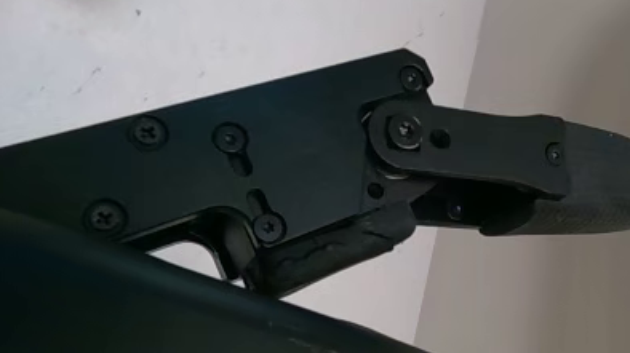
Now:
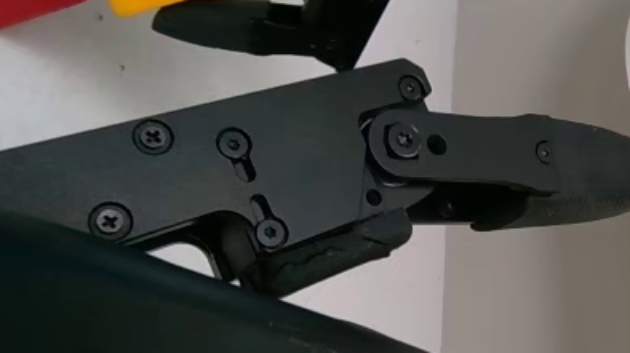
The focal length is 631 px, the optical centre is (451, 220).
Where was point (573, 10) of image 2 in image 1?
[607, 3]
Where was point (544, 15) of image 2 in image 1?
[578, 4]
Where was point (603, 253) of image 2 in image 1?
[593, 249]
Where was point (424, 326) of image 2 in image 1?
[410, 294]
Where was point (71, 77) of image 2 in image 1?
[90, 17]
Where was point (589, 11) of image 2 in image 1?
[623, 7]
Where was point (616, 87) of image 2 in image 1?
out of view
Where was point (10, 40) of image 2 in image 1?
out of view
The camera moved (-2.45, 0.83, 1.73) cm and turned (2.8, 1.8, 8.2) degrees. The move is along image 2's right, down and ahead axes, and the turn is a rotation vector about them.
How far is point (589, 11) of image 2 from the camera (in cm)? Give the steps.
In image 1: (623, 7)
Lens distortion: small
Corrected for the turn = (623, 7) rotated by (-2.8, -1.8, -8.2) degrees = (570, 22)
Disparity in x = 570 − 589 = -19 px
Pixels from centre = 570 − 451 = 119 px
Depth = (focal length × move right − pixels from centre × move ahead) / disparity = (631 × (-2.45) − 119 × 1.73) / (-19) = (-1545.95 − 205.87) / (-19) = -1751.82 / (-19) = 92.2 cm
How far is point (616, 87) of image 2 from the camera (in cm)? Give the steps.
In image 1: out of view, so can't triangulate
Estimated depth ≈ 82.4 cm
